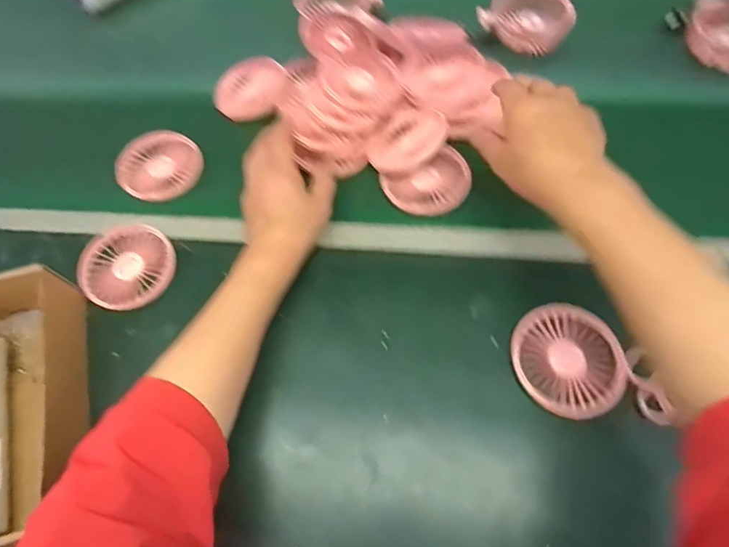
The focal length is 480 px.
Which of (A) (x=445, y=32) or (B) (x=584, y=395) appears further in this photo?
(A) (x=445, y=32)

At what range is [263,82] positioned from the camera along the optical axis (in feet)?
1.907

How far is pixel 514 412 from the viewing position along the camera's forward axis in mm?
401

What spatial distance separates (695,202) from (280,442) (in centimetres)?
62.4

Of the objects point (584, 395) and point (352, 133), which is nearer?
point (584, 395)

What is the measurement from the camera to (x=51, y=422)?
0.356m

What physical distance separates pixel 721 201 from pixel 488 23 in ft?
1.249

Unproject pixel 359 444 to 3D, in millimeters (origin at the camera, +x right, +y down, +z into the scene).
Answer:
(-4, 144, 410)

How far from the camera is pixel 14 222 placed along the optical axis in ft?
1.668

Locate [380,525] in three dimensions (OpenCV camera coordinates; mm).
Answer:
(13, 200, 387)

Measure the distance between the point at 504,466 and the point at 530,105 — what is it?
27.9 cm

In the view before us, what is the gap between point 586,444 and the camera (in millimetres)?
379

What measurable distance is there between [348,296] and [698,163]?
1.737 ft

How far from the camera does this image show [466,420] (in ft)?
1.325

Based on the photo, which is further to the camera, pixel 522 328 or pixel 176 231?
pixel 176 231

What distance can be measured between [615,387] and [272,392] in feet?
0.936

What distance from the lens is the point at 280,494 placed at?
400 mm

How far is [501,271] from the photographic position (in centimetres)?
45.2

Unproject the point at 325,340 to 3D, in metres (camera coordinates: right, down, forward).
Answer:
(-0.035, 0.060, 0.433)

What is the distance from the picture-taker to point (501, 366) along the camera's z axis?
41.8cm

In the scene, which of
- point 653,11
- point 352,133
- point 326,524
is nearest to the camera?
point 326,524

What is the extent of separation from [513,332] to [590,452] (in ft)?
0.353

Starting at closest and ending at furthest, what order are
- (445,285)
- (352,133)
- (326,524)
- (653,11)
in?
1. (326,524)
2. (445,285)
3. (352,133)
4. (653,11)
